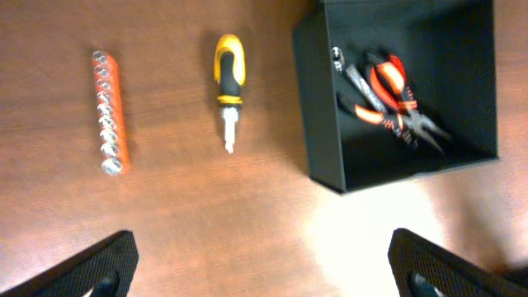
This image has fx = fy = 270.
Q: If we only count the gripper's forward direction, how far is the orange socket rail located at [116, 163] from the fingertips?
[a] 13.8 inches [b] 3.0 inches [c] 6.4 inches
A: c
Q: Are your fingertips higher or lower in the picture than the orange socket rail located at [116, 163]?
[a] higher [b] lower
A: b
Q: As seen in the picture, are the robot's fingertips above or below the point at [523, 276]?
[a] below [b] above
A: b
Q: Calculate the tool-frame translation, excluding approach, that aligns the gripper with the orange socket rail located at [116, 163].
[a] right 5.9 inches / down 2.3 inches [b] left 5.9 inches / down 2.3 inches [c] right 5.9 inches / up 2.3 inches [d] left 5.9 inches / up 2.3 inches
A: b
